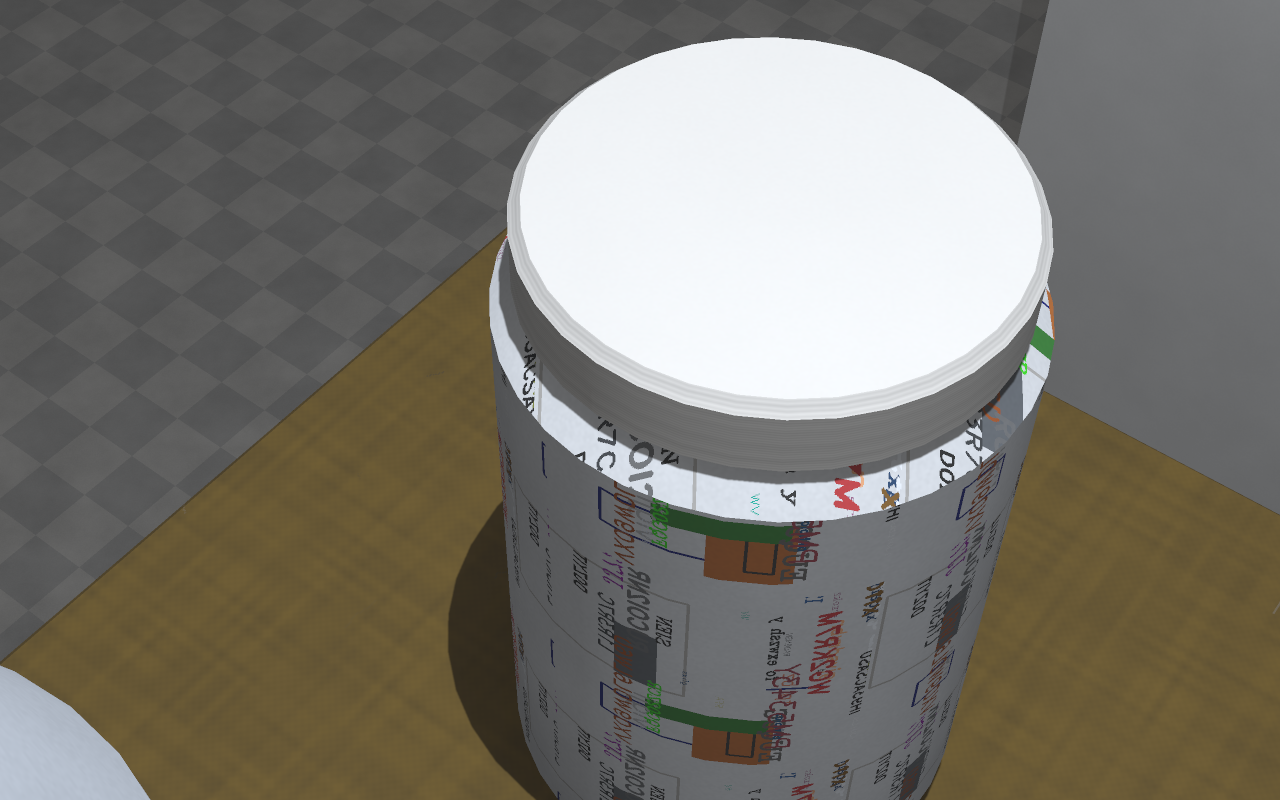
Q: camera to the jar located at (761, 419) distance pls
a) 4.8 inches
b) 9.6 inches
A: b
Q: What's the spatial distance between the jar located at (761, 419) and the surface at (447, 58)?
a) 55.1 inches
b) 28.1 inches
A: a
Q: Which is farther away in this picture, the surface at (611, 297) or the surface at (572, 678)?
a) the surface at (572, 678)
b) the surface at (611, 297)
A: a
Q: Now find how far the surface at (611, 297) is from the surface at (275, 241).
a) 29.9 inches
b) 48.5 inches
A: b
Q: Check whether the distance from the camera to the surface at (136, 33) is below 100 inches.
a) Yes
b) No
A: a
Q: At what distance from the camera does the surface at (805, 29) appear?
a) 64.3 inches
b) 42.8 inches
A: a
